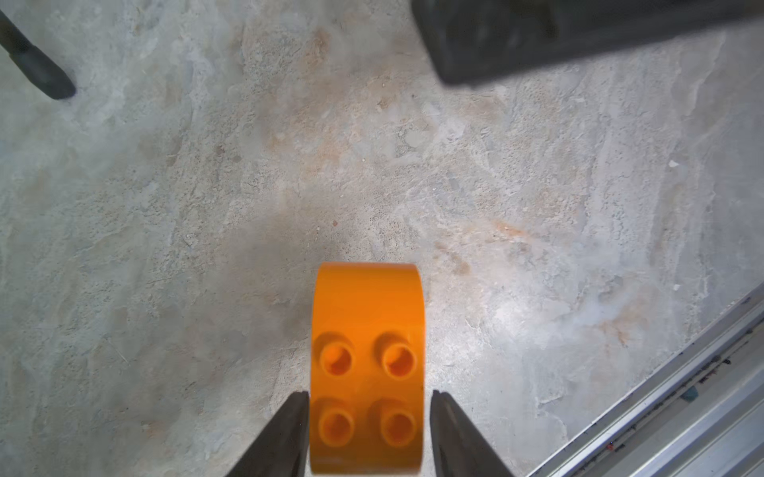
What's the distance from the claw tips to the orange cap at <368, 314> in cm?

4.2cm.

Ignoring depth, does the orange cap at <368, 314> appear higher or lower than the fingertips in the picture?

Higher.

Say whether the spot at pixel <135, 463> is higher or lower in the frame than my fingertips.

Lower.

